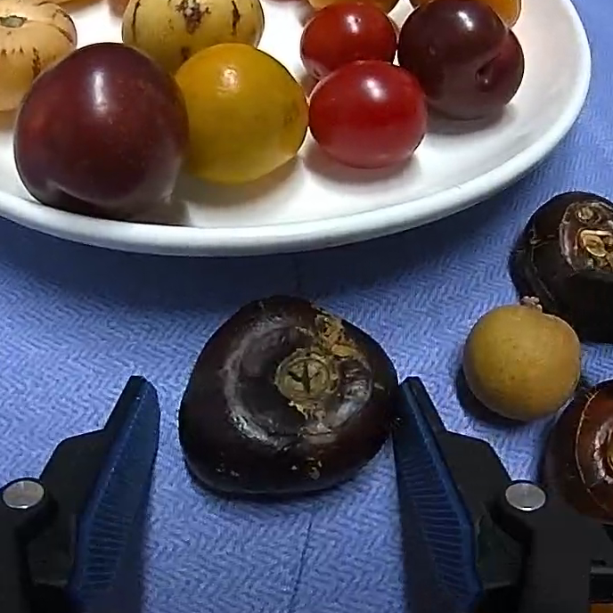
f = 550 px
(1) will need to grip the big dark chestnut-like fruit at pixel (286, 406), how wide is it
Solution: 4 centimetres
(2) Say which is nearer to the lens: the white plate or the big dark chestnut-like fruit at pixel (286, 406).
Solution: The big dark chestnut-like fruit
